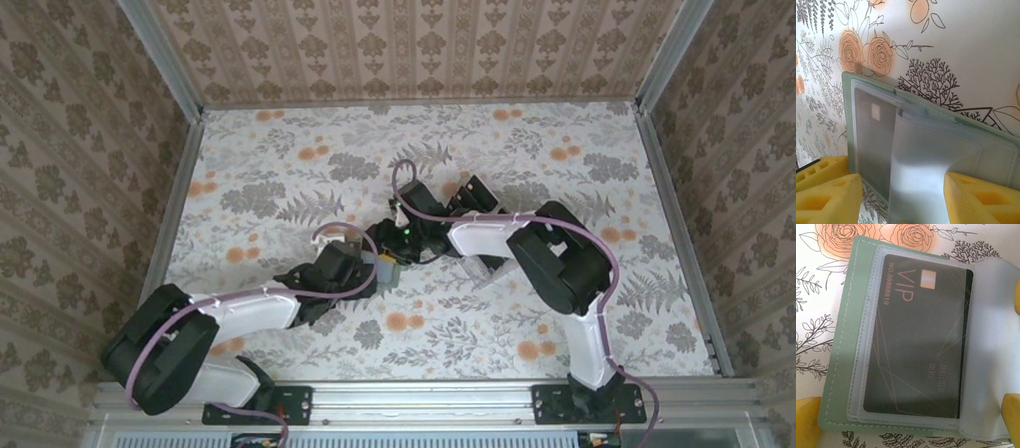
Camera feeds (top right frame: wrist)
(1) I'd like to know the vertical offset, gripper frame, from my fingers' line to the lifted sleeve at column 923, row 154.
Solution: Up: 0.9 centimetres
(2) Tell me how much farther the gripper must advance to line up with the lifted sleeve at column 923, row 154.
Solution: ~1.0 centimetres
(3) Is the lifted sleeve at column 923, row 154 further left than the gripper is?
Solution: No
